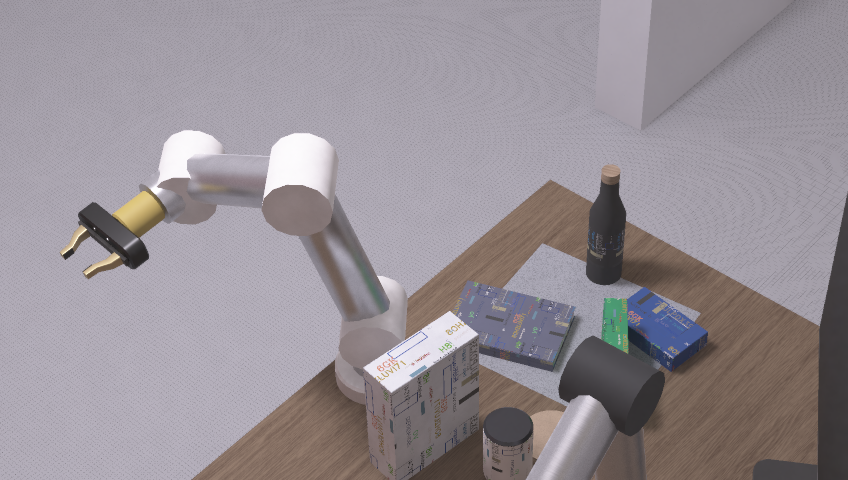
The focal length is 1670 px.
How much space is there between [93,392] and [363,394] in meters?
1.103

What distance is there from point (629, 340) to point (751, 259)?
1134 millimetres

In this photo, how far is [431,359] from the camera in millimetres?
2391

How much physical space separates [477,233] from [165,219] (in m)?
1.355

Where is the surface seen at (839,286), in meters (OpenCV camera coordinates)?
(0.579, 0.065, 2.325)

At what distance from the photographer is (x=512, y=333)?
2.686 m

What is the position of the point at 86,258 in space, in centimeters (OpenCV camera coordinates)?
(-77.0, 4.2, 380.4)

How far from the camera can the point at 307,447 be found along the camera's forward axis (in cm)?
255.9

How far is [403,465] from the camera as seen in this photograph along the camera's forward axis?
97.57 inches

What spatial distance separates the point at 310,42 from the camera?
14.304ft

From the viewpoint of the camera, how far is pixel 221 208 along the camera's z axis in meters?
3.913

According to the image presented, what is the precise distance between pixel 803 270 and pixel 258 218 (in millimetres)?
1249

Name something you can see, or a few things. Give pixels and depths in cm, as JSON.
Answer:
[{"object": "box", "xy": [662, 330], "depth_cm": 266.9}, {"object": "bottle", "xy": [606, 230], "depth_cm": 270.2}]

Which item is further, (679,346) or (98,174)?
(98,174)

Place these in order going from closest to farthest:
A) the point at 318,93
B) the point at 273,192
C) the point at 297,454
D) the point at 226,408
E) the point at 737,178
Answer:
the point at 273,192 < the point at 297,454 < the point at 226,408 < the point at 737,178 < the point at 318,93

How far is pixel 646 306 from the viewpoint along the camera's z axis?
8.883 ft

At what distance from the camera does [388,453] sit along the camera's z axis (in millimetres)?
2463
